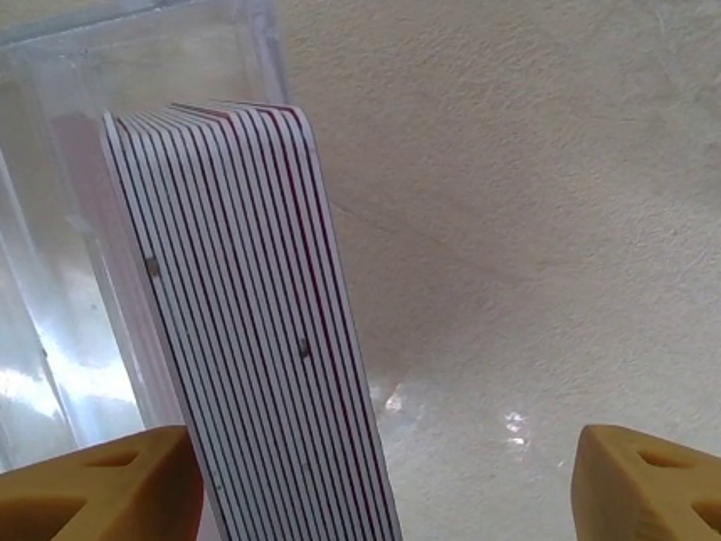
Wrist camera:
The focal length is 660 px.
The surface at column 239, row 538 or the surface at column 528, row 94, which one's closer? The surface at column 239, row 538 is closer.
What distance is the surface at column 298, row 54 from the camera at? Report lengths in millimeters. 130 mm.
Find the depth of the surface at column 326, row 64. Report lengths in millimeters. Maybe 130 mm.
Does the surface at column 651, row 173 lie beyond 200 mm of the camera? nope
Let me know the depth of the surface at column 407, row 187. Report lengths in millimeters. Looks like 137 mm.
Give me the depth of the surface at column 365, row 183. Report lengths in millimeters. About 138 mm.
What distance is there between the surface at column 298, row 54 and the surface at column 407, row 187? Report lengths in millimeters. My estimate is 35 mm.
